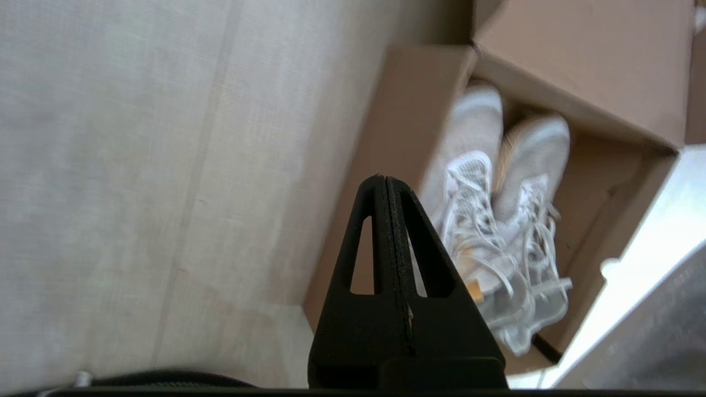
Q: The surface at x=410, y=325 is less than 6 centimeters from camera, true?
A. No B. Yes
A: A
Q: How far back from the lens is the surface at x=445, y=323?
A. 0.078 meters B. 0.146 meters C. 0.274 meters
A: A
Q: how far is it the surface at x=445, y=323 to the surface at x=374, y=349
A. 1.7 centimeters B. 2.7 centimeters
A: A
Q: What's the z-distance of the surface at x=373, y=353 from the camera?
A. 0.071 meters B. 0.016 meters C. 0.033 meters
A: A
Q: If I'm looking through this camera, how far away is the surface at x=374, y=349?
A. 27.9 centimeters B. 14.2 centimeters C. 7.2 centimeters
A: C
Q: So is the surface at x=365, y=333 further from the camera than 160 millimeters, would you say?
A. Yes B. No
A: B
